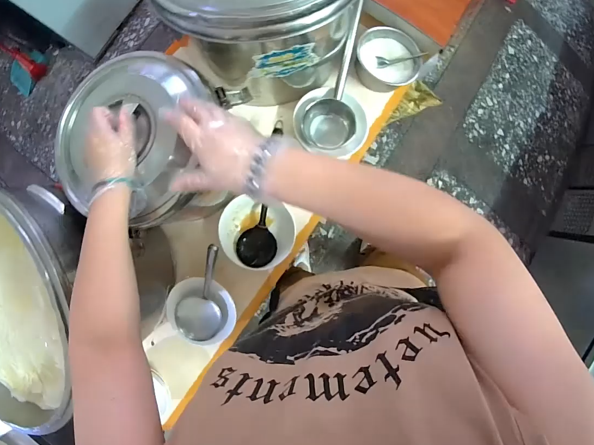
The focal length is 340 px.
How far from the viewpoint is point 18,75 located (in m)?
1.265

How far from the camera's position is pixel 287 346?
0.269 m

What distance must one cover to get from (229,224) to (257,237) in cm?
7.4

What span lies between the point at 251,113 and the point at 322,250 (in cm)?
76.4

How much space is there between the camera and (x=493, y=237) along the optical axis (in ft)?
0.807

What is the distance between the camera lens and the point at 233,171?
34.0 centimetres

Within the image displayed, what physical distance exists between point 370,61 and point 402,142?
727mm

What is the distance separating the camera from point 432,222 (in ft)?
0.913

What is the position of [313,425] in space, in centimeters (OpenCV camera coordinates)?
(1.2, 13.2, 19.0)

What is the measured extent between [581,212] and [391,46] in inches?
46.27

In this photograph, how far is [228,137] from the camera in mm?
344

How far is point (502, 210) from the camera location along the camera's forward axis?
1432 millimetres

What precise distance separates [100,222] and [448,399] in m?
0.383

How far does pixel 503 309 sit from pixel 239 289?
725 mm

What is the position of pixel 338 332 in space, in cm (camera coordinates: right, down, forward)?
(3.4, 8.9, 26.1)

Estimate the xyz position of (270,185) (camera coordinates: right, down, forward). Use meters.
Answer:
(-0.027, -0.037, 0.336)

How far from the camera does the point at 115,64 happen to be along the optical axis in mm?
428

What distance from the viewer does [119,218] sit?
1.169 ft
